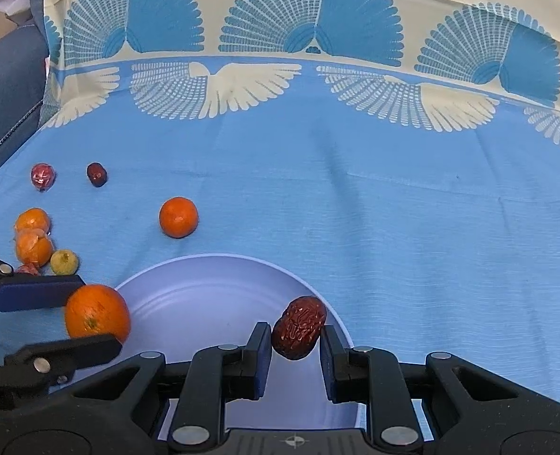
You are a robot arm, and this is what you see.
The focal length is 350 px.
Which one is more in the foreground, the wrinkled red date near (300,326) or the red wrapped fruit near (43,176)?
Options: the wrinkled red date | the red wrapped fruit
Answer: the wrinkled red date
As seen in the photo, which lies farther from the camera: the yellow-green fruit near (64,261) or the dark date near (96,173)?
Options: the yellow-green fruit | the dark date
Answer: the dark date
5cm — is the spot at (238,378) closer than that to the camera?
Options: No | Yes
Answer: No
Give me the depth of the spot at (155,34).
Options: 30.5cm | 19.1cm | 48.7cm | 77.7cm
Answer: 48.7cm
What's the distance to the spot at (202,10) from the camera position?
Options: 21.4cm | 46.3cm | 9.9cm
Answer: 46.3cm
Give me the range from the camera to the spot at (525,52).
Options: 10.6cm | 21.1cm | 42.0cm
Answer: 42.0cm
